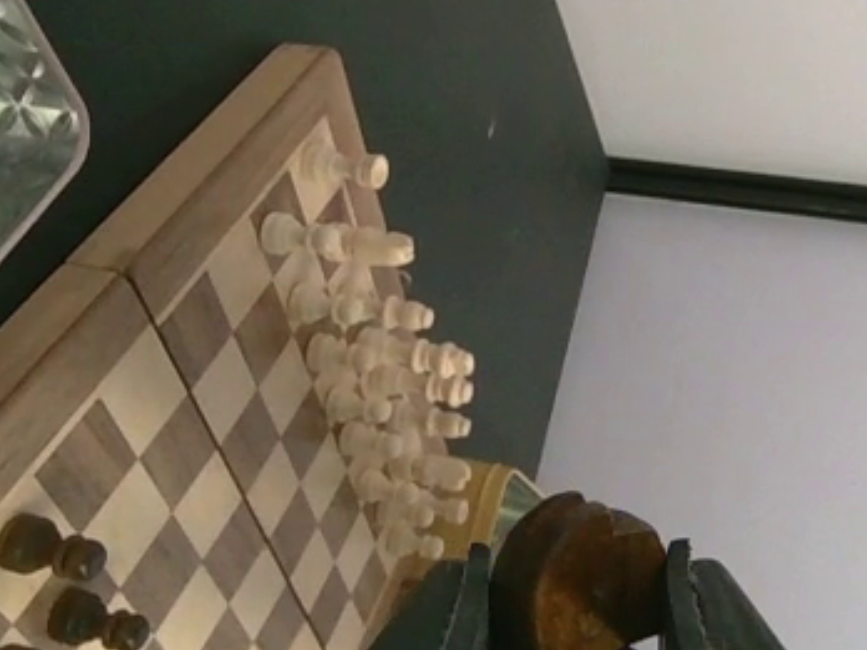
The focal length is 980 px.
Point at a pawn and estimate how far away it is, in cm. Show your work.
Pixel: (78, 621)
Opposite edges: (50, 610), (147, 634)
Span in pixels = sqrt((147 - 50)^2 + (634 - 610)^2) = 100 px
Actual span ≈ 2.9 cm
Distance = focal length * actual span / span in pixels = 980 * 2.9 / 100 = 28.4 cm
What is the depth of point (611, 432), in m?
0.92
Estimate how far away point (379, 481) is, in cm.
47.0
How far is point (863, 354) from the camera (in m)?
0.91
